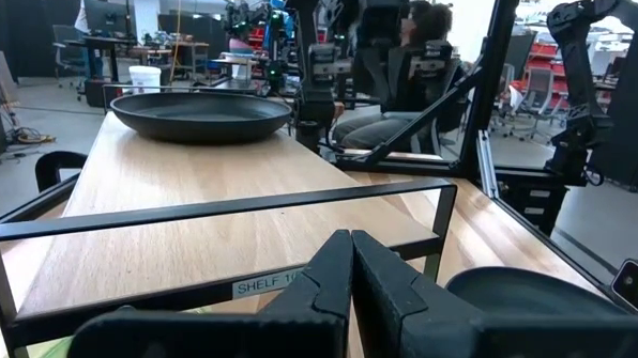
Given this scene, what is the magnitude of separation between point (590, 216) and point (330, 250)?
14.608 ft

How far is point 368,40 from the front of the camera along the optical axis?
456 millimetres

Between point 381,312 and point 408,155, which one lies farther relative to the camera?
point 408,155

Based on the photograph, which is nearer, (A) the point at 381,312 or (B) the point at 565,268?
(A) the point at 381,312

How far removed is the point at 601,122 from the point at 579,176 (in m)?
0.140

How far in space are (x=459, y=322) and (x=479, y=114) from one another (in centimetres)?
82.4

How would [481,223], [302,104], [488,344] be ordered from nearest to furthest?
[488,344], [481,223], [302,104]

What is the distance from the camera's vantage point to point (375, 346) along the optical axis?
2.95 inches

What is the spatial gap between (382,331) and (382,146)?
30.46 inches

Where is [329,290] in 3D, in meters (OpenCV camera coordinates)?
(0.002, 0.021, 0.066)

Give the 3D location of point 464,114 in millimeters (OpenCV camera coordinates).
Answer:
(336, -149, 801)

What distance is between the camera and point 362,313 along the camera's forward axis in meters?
0.085

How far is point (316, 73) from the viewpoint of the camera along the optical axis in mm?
692

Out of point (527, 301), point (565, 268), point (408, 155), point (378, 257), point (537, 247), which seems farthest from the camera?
point (408, 155)

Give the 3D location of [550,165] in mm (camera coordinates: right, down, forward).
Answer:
(604, -36, 889)

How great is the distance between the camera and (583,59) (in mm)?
778

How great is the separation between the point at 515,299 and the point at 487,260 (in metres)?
0.111

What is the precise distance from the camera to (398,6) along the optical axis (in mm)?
441

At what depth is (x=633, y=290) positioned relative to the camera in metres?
0.383

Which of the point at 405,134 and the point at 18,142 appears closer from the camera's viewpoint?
the point at 405,134

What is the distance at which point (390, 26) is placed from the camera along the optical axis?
448 mm

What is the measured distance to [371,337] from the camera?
0.077 meters
